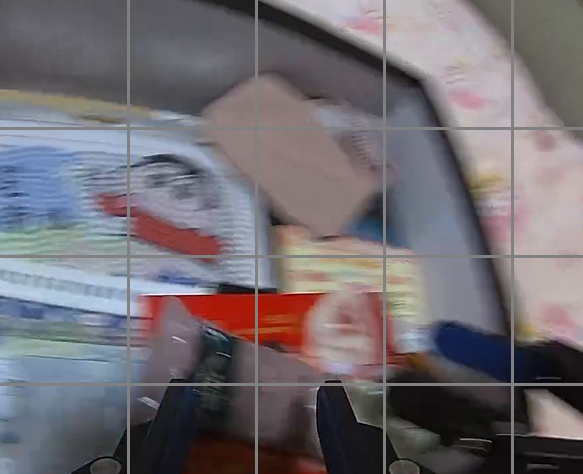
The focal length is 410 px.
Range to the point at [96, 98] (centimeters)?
Estimated at 20.2cm.

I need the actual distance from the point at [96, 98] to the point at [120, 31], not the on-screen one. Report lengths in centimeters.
approx 4.1cm

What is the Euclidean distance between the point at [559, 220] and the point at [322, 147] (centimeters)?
Looks like 37.6cm.

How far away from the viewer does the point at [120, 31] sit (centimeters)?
Depth: 18.1cm.

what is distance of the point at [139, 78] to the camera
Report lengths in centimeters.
Looks like 21.2cm.

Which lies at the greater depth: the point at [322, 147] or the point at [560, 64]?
The point at [560, 64], by depth.

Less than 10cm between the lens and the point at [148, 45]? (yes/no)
No.

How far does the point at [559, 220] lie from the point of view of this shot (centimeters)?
It's about 43.9cm away.

